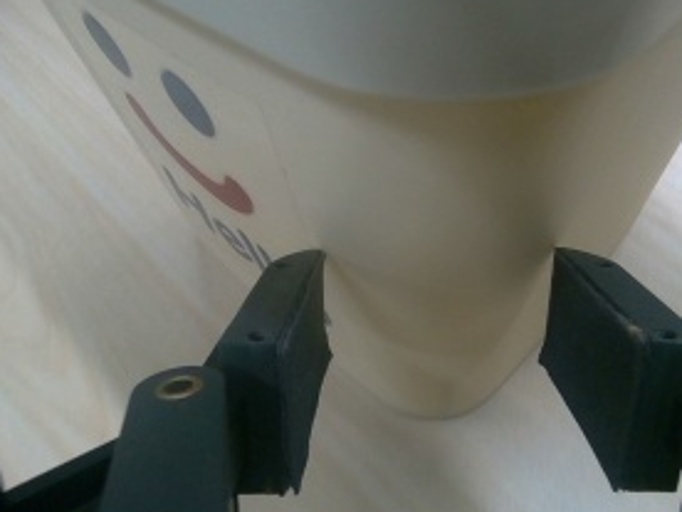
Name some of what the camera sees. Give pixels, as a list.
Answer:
- bin (423,176)

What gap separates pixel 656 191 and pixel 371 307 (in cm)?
15.3

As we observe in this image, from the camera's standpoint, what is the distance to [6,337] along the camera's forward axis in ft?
0.671

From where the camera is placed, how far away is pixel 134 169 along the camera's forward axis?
9.73 inches

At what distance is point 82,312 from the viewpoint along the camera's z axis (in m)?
0.206

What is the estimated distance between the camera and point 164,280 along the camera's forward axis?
0.210 meters

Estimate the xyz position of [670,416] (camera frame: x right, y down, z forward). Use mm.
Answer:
(44, 22, 68)

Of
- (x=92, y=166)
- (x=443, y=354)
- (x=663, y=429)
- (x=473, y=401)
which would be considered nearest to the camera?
(x=663, y=429)

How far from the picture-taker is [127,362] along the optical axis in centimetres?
19.2

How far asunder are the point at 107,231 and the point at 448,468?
16.2 cm

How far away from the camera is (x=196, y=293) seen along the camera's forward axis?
205mm

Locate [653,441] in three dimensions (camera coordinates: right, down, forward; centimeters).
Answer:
(4.2, 2.5, 6.9)

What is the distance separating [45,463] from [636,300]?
17.8cm

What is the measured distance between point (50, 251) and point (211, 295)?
7.4 cm

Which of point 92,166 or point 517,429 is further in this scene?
point 92,166

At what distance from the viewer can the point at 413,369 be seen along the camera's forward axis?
14.3 centimetres

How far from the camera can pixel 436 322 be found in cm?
12.2

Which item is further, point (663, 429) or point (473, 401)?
point (473, 401)
